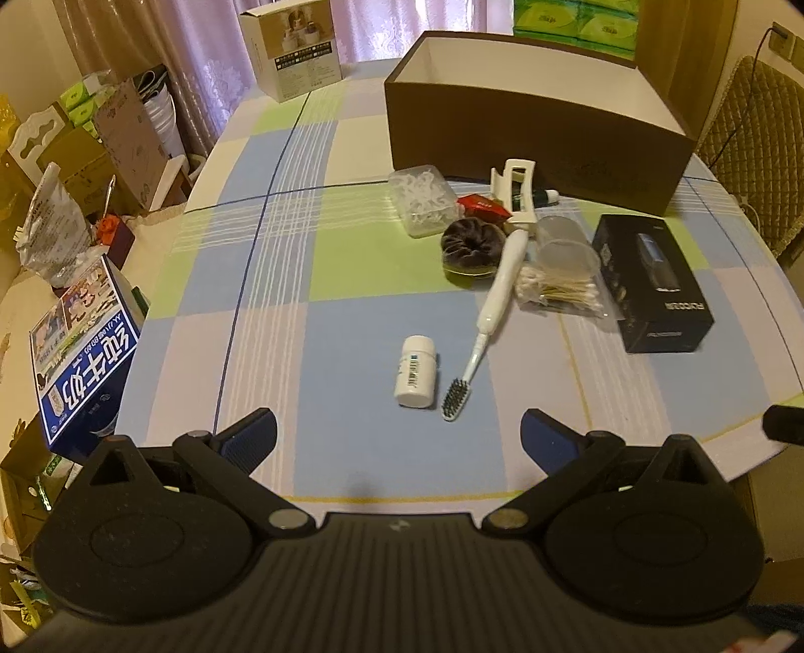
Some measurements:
> At what distance from the camera does the pill bottle appear? No need to be exact. Use a full sentence.
Seen from the camera, the pill bottle lies at a depth of 26 centimetres.
> Estimate the distance from the camera to the brown box. No need to be exact. Use a full sentence.
The brown box has a depth from the camera of 32 centimetres.
> Looking at the pill bottle, how wide is it? No need to be exact. Use a full sentence.
Width-wise, the pill bottle comes in at 3 centimetres.
> Looking at this picture, how long is the pill bottle? No need to be exact. Use a full sentence.
The real-world length of the pill bottle comes to approximately 5 centimetres.
